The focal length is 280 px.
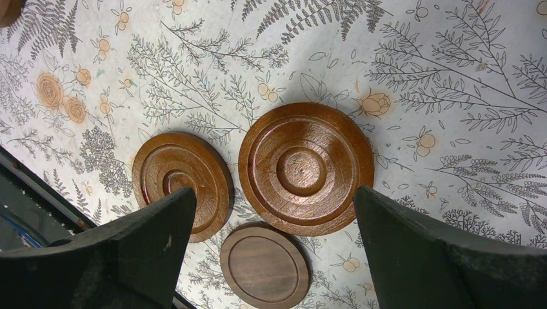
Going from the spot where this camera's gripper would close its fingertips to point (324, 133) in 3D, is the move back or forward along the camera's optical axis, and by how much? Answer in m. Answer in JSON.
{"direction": "forward", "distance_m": 0.061}

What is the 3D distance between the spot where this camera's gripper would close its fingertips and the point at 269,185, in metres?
0.085

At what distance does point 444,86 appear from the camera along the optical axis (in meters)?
0.186

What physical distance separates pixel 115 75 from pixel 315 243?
0.249 metres

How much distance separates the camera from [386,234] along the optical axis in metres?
0.107

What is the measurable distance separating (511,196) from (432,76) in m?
0.098

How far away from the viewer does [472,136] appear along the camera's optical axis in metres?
0.187

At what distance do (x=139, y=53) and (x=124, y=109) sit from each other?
0.058m

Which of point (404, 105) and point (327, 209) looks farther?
point (327, 209)

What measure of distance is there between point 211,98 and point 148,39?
0.267 feet

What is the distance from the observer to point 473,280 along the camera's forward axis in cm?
6.0

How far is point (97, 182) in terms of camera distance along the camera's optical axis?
313 mm

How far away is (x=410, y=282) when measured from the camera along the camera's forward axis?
8.8cm

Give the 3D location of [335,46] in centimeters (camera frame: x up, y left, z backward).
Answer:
(8.1, -4.3, -20.2)

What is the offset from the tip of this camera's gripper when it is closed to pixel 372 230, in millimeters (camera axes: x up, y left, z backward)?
(-14, -43, 28)

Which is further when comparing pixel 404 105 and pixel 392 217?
pixel 404 105

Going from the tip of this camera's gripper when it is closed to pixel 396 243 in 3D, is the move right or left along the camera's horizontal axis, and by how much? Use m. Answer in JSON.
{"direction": "right", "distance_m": 0.043}

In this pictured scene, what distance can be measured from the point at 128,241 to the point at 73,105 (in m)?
0.289

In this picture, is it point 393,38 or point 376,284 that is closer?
point 376,284

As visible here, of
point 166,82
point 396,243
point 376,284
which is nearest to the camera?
point 396,243

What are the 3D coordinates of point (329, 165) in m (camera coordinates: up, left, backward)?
(-0.006, -0.041, -0.214)

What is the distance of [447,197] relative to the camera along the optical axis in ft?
0.658

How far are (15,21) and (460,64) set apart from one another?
42.7 cm

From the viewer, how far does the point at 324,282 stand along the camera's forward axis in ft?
0.817

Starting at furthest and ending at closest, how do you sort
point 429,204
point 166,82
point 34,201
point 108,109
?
point 34,201
point 108,109
point 166,82
point 429,204

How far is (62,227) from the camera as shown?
1.147 ft

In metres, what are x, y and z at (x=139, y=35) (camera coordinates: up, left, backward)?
(0.112, 0.125, -0.253)
